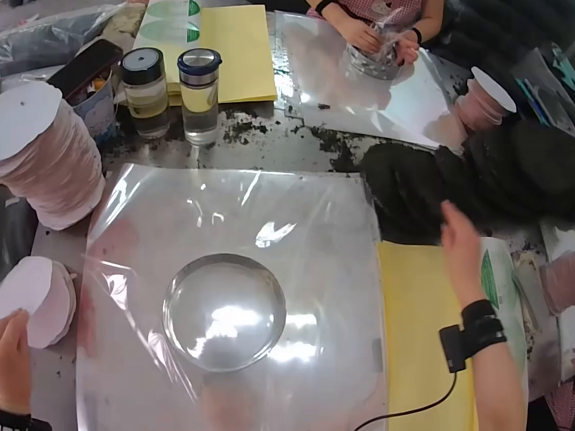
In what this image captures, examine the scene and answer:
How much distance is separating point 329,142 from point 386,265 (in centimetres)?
29.1

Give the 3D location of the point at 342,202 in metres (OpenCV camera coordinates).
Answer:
(0.105, -0.025, 0.588)

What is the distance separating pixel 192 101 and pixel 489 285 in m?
0.658

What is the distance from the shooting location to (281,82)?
2.355 feet

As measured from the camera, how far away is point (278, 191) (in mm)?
570

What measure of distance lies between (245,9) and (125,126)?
588 mm

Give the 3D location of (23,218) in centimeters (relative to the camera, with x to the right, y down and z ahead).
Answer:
(-50.5, -1.5, 44.4)

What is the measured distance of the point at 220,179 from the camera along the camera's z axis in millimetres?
566

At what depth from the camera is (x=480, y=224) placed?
2.123 feet

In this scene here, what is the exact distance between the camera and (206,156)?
0.590 meters

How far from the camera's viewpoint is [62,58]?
652mm

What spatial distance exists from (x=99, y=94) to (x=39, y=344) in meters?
0.449

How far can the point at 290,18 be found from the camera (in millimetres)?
892

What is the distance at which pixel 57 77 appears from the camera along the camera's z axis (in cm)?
51.7

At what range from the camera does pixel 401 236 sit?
22.67 inches

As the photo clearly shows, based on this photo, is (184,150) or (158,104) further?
(184,150)

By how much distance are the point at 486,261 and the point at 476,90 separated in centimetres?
50.3

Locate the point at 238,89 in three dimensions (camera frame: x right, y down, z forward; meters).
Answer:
(-0.103, -0.291, 0.665)

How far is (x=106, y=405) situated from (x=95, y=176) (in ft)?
1.271
